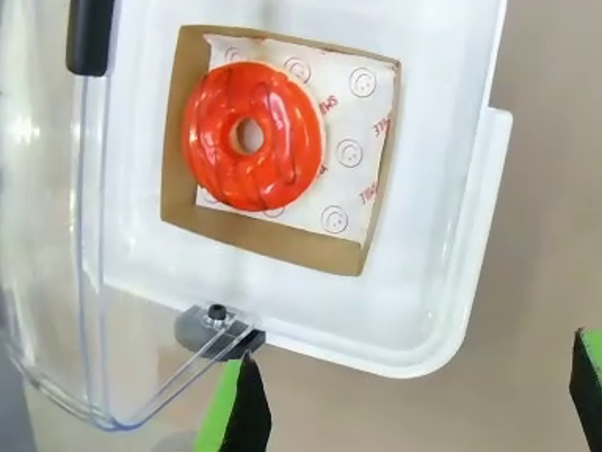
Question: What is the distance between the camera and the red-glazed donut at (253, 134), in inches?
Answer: 14.2 in

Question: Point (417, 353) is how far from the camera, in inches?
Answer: 13.9 in

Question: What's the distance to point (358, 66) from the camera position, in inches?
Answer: 12.8 in

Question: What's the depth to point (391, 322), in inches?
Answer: 14.2 in

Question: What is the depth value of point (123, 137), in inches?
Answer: 16.0 in

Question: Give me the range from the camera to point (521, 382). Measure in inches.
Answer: 14.2 in

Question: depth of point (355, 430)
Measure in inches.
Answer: 16.3 in

